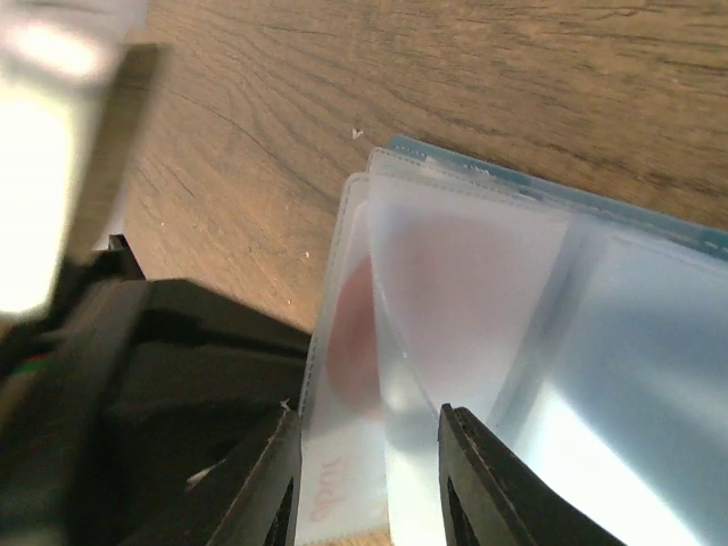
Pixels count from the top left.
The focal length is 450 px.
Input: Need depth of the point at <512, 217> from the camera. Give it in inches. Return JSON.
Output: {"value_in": 5.1}
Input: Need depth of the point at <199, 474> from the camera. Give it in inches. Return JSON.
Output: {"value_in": 3.5}
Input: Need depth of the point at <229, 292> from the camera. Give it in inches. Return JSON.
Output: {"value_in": 11.2}
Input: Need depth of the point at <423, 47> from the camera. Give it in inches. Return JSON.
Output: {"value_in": 6.1}
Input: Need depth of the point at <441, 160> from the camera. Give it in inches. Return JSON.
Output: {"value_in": 5.9}
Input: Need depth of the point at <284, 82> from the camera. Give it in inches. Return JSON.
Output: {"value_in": 8.9}
